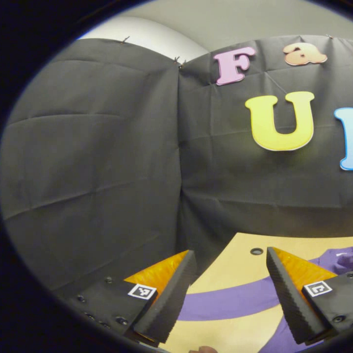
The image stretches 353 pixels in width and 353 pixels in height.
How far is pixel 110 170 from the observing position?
789mm

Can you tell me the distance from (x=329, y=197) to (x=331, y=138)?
323mm

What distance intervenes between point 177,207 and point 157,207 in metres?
0.194

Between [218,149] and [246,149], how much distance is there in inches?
7.30

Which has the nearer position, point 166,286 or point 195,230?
point 166,286

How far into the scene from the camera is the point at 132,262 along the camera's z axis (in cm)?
74.8

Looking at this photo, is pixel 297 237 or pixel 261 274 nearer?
pixel 261 274

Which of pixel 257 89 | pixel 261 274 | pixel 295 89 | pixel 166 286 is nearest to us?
pixel 166 286

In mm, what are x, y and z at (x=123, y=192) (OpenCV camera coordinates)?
(-298, 96, 827)

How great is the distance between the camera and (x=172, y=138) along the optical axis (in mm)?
1155

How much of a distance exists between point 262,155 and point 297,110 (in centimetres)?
34.7

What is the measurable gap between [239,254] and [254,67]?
1.259m

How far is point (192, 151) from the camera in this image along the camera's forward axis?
3.572ft

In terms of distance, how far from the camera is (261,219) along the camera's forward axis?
2.352ft

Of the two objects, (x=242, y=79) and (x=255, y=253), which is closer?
(x=255, y=253)

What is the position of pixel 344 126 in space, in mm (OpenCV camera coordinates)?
(716, -283, 359)

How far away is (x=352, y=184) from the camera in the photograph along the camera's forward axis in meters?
0.344

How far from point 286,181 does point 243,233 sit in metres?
0.415

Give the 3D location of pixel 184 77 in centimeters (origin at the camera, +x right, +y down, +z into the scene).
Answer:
(-1.8, -99.7, 116.1)

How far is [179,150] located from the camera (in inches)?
47.18

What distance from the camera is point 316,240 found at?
0.477 metres

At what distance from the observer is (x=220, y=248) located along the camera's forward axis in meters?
0.934

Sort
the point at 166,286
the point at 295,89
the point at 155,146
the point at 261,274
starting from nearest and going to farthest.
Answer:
the point at 166,286 → the point at 261,274 → the point at 295,89 → the point at 155,146
